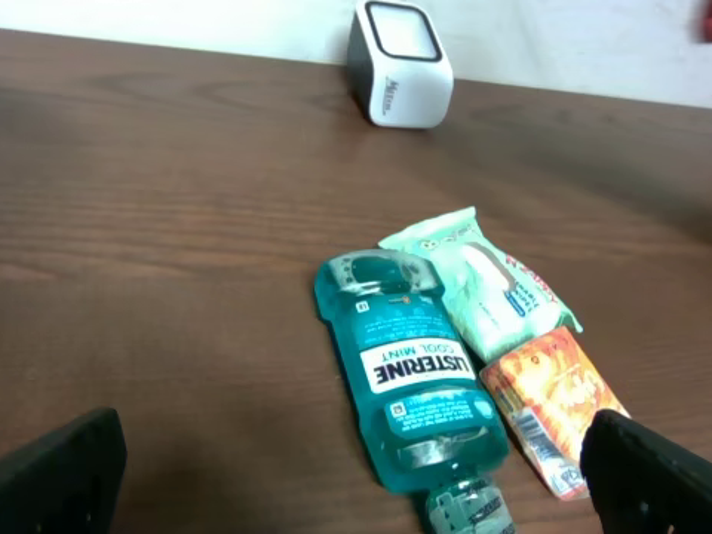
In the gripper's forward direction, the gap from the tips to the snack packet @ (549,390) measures 4.6in.
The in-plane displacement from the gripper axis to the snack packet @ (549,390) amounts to 3.9in right and 3.4in down.
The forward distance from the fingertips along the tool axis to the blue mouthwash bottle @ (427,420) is 3.6in.
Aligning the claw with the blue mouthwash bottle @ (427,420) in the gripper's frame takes 1.4in right and 3.2in down.
